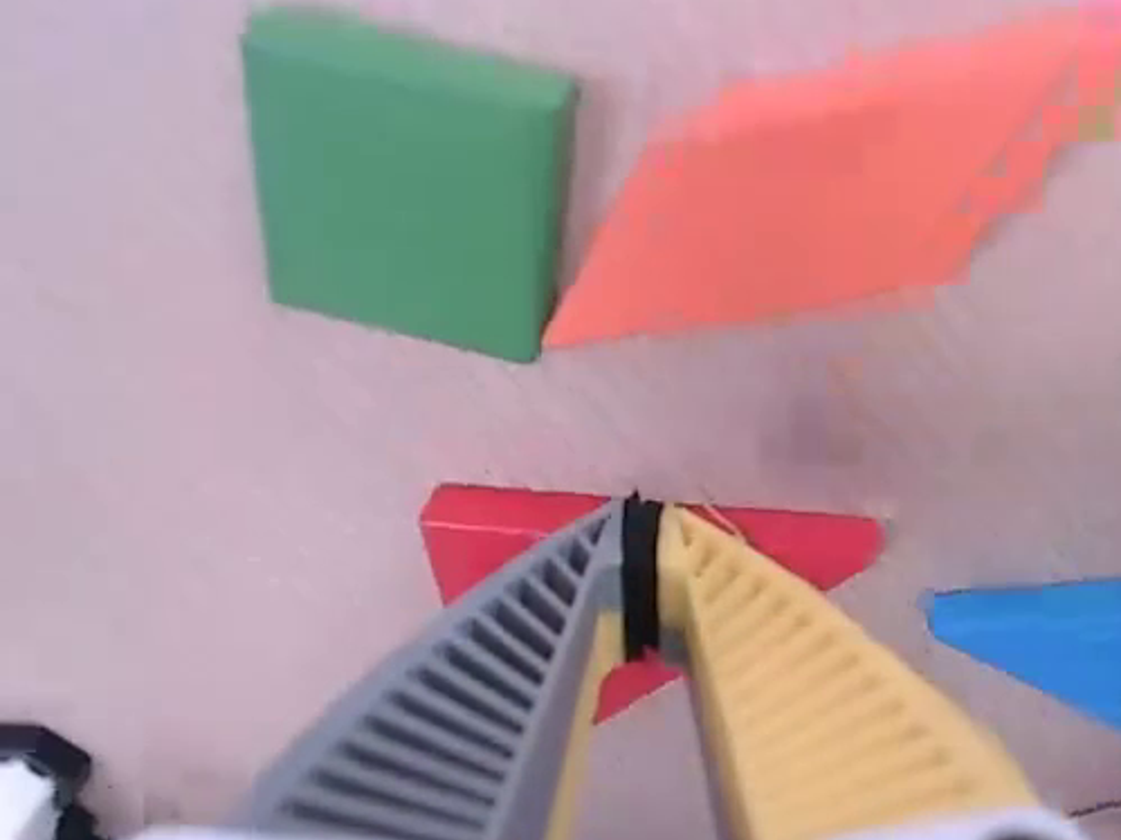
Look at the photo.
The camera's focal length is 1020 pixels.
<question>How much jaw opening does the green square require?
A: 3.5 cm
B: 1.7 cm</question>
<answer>A</answer>
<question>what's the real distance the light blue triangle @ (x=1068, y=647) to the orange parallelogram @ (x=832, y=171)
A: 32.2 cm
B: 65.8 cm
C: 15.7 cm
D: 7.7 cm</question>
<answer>D</answer>
